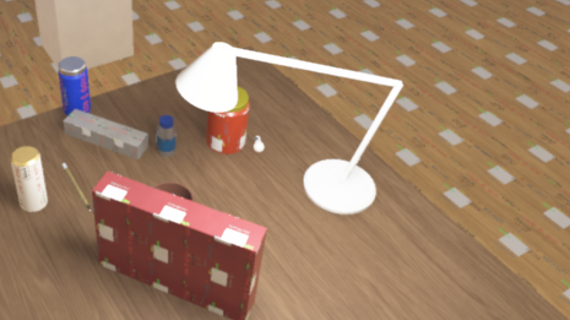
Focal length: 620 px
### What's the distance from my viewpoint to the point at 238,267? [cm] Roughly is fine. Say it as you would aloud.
Ninety-seven centimetres.

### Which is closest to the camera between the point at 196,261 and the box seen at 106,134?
The point at 196,261.

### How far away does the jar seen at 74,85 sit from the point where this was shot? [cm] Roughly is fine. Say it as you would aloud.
One hundred thirty centimetres.

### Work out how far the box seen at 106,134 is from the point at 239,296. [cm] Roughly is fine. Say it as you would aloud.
Forty-nine centimetres.

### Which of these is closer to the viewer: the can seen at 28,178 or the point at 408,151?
The can seen at 28,178.

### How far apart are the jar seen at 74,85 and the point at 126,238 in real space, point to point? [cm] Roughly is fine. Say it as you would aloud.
Forty-five centimetres.

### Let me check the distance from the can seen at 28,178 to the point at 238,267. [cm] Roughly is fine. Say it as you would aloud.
Forty-four centimetres.

